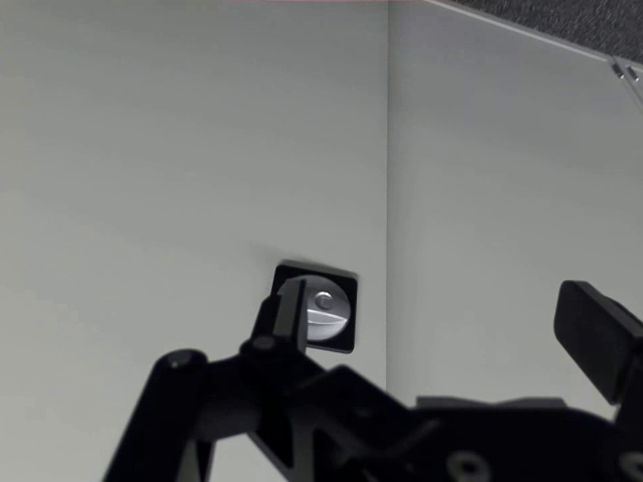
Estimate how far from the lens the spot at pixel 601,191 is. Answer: ~77.3 cm
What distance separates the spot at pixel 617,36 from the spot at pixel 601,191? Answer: ~69.0 cm
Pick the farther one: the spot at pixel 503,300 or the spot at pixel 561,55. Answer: the spot at pixel 561,55
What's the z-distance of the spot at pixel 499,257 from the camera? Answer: ~61.0 cm
